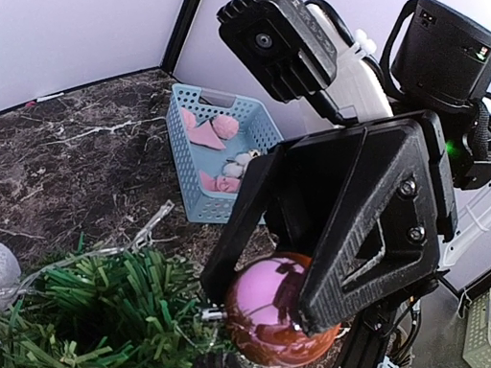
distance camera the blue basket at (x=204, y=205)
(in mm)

483 mm

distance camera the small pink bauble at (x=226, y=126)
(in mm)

678 mm

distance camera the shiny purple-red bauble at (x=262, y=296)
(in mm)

113 mm

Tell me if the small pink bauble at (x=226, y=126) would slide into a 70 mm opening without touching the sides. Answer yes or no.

yes

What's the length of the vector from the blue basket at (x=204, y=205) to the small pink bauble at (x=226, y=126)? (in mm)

255 mm

